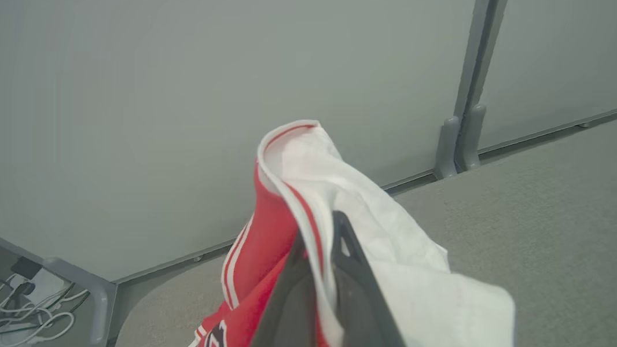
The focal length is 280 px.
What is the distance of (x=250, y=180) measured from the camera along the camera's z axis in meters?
0.620

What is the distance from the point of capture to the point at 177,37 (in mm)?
393

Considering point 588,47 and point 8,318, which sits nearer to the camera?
point 588,47

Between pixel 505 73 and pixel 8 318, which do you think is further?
pixel 8 318

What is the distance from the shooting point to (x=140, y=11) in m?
0.362

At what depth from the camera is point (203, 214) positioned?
0.668 meters

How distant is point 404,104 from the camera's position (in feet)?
1.811

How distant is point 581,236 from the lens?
0.294 m

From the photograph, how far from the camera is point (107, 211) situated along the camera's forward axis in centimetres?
60.7

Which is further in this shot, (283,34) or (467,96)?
(467,96)

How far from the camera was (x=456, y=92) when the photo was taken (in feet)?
1.826

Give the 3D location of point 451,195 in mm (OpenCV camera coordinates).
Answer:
(193, 30, 378)

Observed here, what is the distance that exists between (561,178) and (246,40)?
1.550 feet

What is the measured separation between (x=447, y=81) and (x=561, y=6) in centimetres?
23.0

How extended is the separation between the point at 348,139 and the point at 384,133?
3.15 inches

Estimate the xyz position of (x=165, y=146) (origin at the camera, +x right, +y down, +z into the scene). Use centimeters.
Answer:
(-24.7, -4.7, 51.7)

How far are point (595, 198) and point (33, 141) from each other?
0.800 m
